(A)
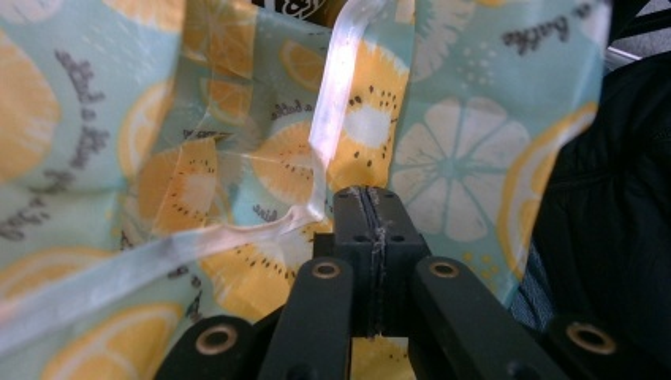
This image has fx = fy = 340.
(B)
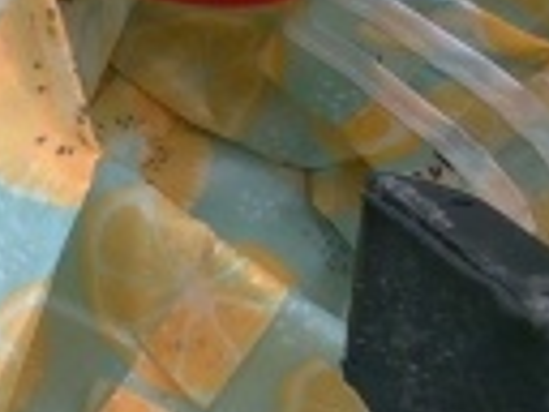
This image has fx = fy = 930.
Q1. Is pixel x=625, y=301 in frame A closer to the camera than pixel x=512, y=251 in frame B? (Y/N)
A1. N

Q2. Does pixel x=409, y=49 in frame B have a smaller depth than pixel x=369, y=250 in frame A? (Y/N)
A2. N

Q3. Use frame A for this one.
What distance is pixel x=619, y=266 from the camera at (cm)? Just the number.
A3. 17.6

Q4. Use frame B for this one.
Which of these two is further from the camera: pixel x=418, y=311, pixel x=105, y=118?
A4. pixel x=105, y=118

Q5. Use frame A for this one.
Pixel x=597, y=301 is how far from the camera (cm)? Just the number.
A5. 18.7

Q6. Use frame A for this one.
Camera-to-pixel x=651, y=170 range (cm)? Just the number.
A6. 16.5

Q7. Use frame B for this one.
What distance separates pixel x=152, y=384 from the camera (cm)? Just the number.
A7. 18.9

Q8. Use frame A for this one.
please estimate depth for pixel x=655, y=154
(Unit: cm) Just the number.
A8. 16.3

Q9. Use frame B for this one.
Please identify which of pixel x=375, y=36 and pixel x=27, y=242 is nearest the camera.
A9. pixel x=27, y=242

